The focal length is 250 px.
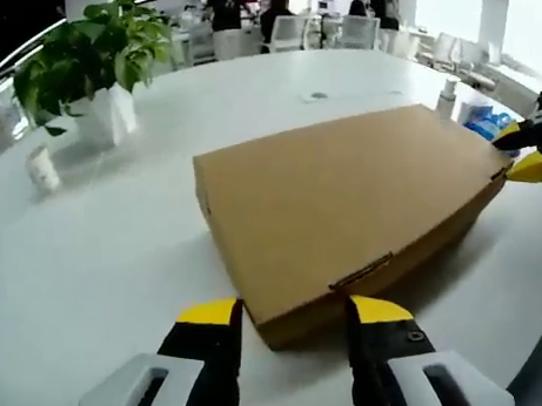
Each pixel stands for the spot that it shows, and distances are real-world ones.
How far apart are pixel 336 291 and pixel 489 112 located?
0.566m

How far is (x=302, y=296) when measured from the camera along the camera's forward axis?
4.23 inches

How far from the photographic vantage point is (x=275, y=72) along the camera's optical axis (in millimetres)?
697

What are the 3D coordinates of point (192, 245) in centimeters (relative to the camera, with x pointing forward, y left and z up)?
(25.5, 8.5, -4.6)

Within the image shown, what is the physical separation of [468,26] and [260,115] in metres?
5.451

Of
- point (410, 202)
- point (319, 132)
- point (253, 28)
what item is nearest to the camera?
point (410, 202)

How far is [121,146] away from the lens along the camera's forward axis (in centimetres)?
43.8

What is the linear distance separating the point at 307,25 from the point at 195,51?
1.370 metres

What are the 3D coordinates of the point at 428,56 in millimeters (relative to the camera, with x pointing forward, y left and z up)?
(2984, -2571, 2431)

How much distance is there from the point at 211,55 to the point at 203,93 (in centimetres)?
258.2

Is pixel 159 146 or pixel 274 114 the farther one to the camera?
pixel 274 114

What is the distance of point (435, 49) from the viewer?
277.4 cm

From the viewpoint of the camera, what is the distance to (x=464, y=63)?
2405mm

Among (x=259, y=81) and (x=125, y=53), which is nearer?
(x=125, y=53)

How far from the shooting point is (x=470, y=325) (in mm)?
153

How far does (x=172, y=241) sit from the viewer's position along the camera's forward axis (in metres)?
0.261

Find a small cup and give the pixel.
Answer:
(42, 170)

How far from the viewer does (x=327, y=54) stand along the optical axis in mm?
882
